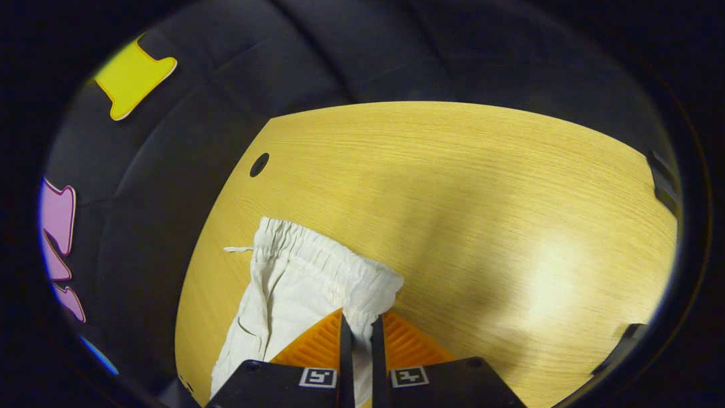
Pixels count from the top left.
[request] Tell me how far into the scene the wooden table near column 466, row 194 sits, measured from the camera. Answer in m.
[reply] approximately 0.137 meters
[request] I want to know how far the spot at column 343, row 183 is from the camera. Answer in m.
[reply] approximately 0.208 meters
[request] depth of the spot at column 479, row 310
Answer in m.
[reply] approximately 0.097 meters
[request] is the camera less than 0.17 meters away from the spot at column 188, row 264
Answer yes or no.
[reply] no
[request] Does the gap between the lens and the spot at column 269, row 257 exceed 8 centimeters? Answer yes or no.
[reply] yes
